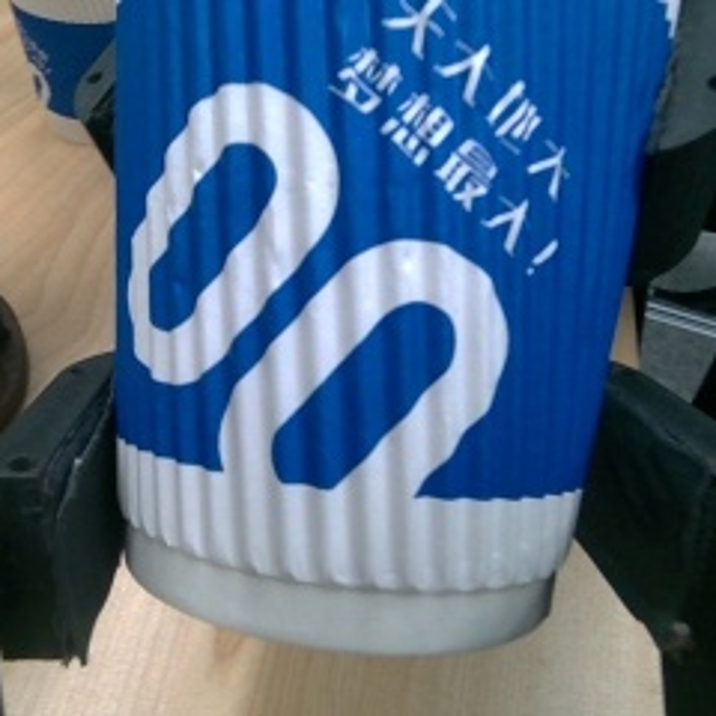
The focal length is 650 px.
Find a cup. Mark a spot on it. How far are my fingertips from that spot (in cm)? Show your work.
Where the fingertips would meet: pixel (330, 401), depth ≈ 11.4 cm
Cup: pixel (359, 299), depth ≈ 5.7 cm
Ahead = object depth - fingertip depth = 5.7 - 11.4 = -5.7 cm
Right of the fingertips ≈ -0.2 cm
Down from the fingertips ≈ -1.3 cm
Total distance = sqrt(ahead^2 + right^2 + down^2) = sqrt((-5.7)^2 + (-0.2)^2 + (-1.3)^2) = 5.8 cm
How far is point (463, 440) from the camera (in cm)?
6.0
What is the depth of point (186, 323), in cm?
6.3
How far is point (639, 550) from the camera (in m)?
0.076
